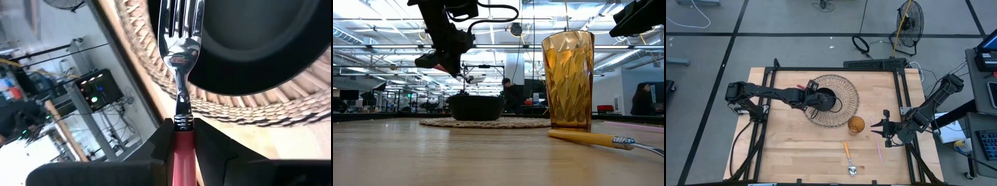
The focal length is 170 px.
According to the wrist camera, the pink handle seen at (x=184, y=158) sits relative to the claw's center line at 0.9 centimetres down.
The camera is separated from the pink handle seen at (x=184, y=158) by 9.2 centimetres.
